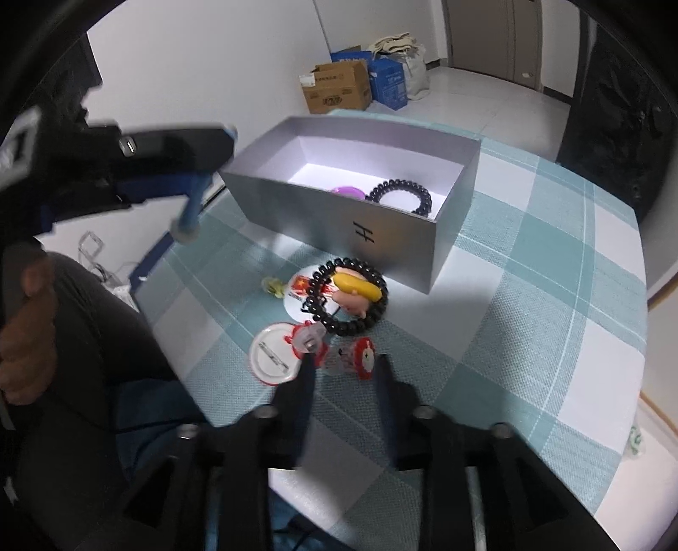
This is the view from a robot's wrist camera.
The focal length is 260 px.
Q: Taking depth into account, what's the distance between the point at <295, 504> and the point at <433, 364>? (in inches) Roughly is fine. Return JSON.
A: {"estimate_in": 4}
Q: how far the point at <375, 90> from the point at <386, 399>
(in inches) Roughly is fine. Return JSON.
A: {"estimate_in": 53}
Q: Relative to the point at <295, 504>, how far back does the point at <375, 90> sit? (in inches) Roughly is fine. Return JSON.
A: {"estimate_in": 34}
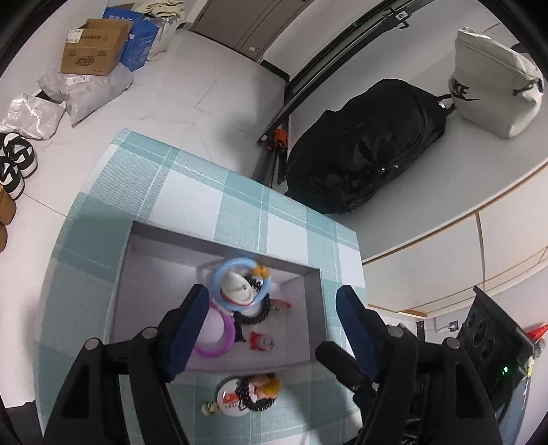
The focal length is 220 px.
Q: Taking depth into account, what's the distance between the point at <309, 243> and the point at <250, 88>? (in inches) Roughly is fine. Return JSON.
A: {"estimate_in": 60}
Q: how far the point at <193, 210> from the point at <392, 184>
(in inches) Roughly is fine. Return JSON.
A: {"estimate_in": 19}
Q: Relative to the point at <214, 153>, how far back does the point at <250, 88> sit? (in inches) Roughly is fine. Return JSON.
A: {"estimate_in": 20}
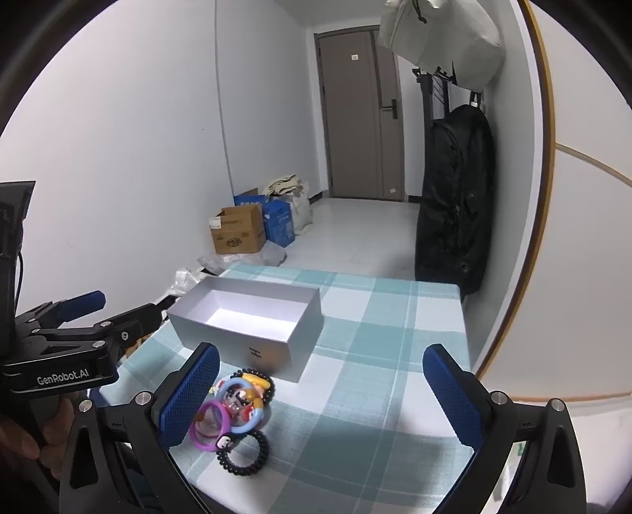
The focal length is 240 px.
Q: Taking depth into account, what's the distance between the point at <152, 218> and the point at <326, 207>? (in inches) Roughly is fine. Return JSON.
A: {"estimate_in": 67}
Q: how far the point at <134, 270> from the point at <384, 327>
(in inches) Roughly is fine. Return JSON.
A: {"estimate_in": 43}
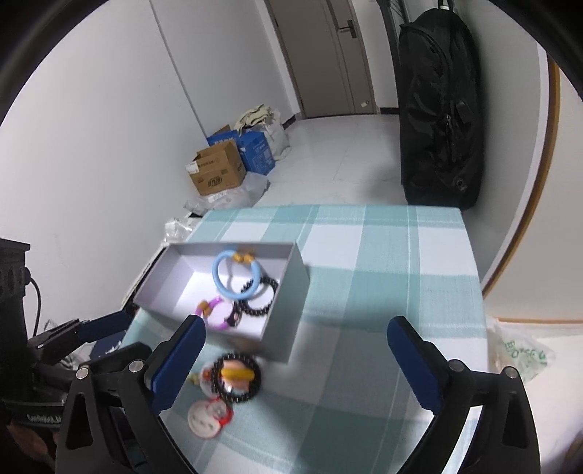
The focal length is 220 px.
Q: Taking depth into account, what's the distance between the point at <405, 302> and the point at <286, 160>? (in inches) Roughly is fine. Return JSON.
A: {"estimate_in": 59}
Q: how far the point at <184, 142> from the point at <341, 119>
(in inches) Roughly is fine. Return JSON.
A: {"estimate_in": 64}
